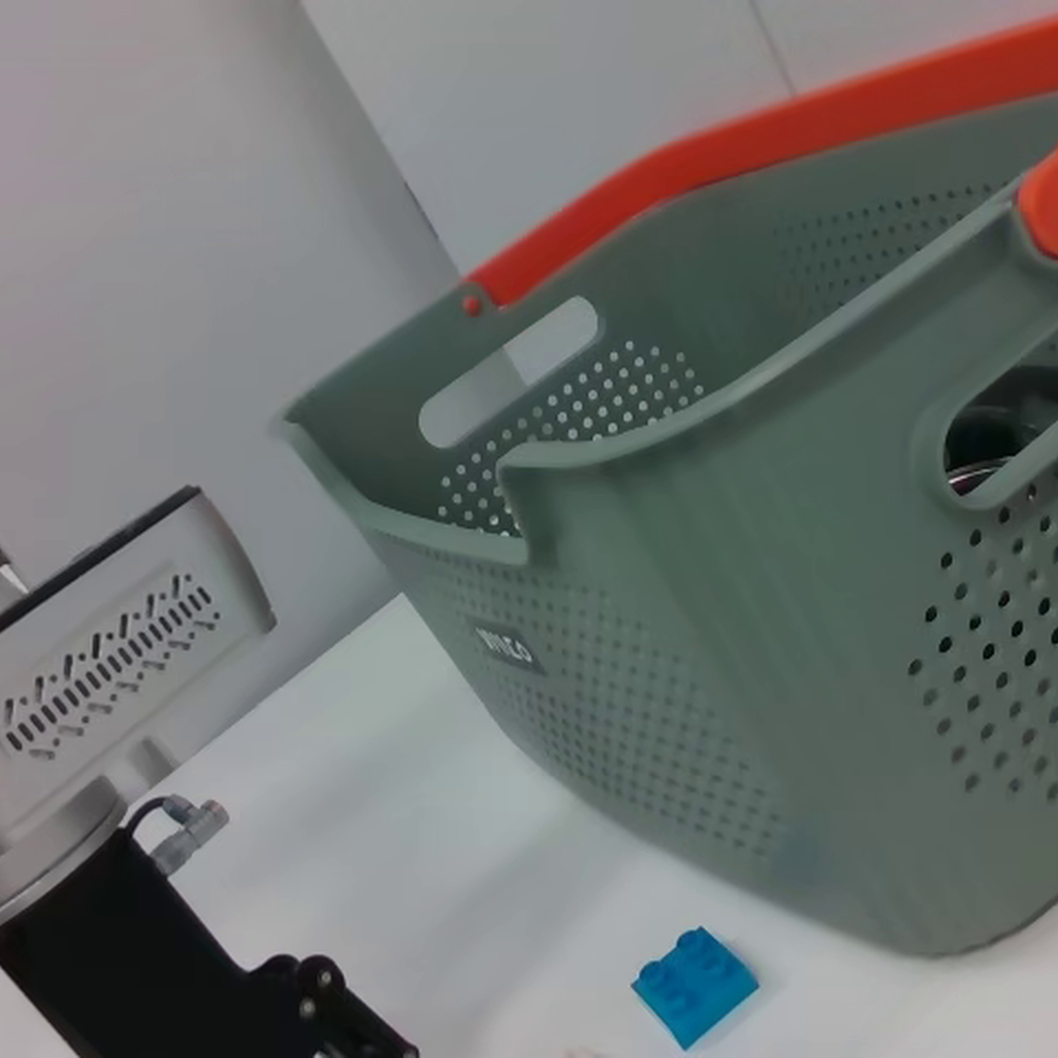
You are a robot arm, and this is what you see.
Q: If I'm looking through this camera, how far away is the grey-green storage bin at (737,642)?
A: 34.8 centimetres
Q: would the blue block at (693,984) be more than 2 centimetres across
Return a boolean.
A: true
